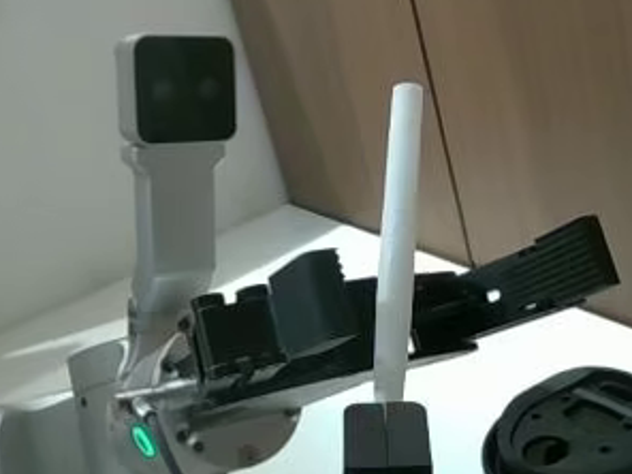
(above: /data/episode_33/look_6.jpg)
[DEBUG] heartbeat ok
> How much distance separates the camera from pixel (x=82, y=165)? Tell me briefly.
Its depth is about 93.2 cm.
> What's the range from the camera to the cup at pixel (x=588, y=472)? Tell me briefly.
Roughly 32.9 cm.
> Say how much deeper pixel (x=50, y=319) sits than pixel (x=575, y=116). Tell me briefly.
Approximately 35.6 cm.
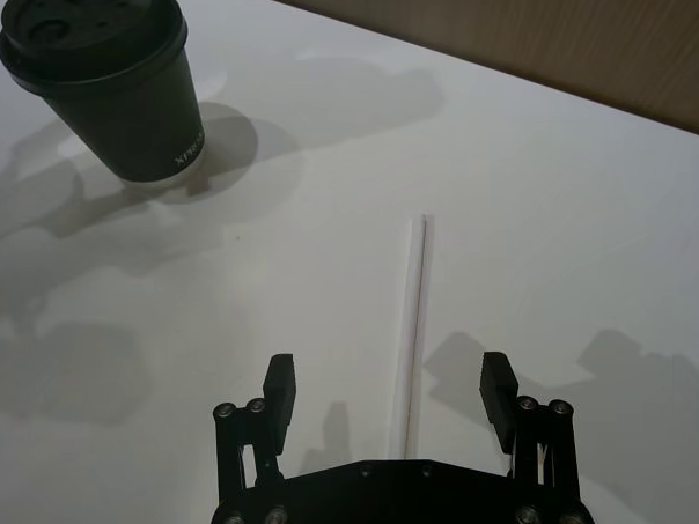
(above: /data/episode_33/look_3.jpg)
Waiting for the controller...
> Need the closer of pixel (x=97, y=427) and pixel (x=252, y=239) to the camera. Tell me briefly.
That would be pixel (x=97, y=427).
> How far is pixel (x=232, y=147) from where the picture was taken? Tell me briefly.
Close to 31.7 cm.
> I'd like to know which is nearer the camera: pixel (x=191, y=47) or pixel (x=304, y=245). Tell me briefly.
Going with pixel (x=304, y=245).
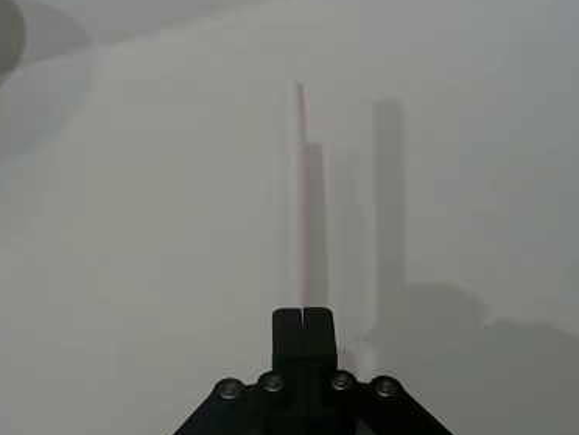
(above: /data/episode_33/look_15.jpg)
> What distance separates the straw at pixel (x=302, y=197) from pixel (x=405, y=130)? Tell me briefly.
~5.6 cm
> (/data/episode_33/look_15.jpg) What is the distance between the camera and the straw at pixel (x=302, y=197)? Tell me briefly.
23.0 cm.
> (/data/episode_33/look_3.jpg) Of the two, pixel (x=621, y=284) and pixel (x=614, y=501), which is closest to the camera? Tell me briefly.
It looks like pixel (x=614, y=501) is nearer.
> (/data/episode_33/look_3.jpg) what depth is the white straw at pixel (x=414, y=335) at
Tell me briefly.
Its depth is about 24.7 cm.
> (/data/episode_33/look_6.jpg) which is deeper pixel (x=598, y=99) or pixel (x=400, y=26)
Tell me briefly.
Pixel (x=400, y=26) is more distant.
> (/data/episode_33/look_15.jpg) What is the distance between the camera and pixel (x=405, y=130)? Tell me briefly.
Depth: 25.2 cm.
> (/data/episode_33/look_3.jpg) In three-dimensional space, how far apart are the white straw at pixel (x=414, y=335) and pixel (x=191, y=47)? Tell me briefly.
About 29.8 cm apart.
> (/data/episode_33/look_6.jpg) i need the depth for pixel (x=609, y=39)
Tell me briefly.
Maybe 51.2 cm.
